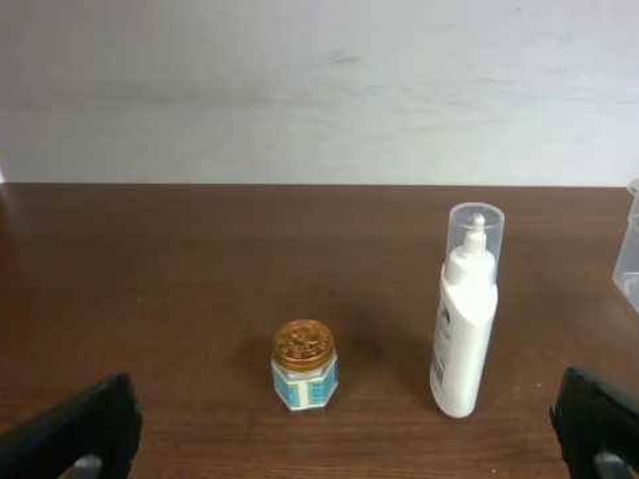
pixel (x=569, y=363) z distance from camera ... 31.4 cm
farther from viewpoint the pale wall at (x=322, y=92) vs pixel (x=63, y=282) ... the pale wall at (x=322, y=92)
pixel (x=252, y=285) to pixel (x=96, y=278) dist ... 16.3 cm
